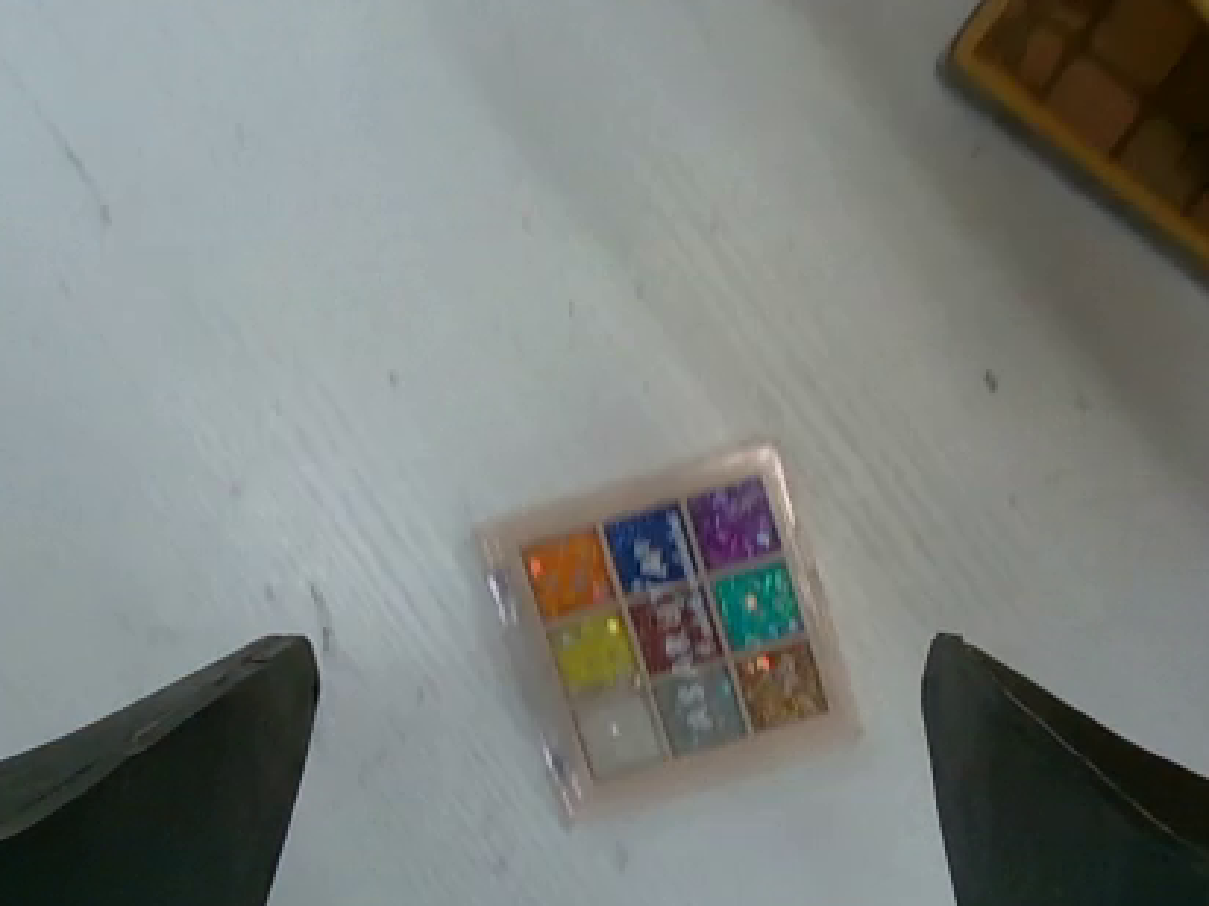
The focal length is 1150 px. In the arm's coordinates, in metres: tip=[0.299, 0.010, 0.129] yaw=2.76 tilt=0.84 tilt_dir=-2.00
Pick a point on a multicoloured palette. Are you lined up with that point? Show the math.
Multicoloured palette: pixel (670, 631)
Going straight down, the gripper lands at: (609, 586)
Error right in the picture ≈ 0.014 m
Error up in the picture ≈ -0.011 m
Picture right, in the arm's axes = (cos(yaw), sin(yaw)) = (cos(2.76), sin(2.76)) = (-0.928, 0.372)
Picture up, in the arm's axes = (-sin(yaw), cos(yaw)) = (-0.372, -0.928)
Move = error right × picture right + error up × picture up = 0.014 × (-0.928, 0.372) + (-0.011) × (-0.372, -0.928) = (-0.009, 0.015) m
Target = tip + move = (0.299, 0.010) + (-0.009, 0.015) = (0.290, 0.025) m
Length of the move = √((-0.009)² + 0.015²) = 0.017 m
Lined up (within 0.02 m)? 0.017 < 0.02, so yes
